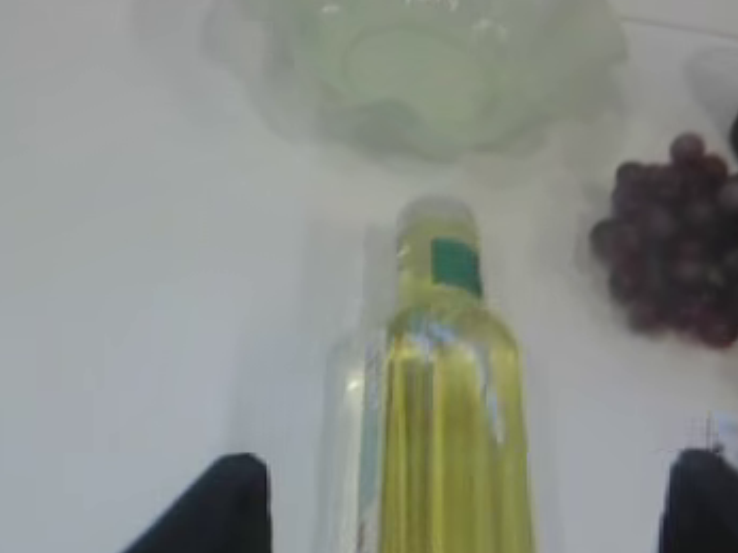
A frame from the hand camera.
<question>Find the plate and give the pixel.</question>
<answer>(421,9)</answer>
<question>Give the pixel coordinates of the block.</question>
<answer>Not visible.</answer>
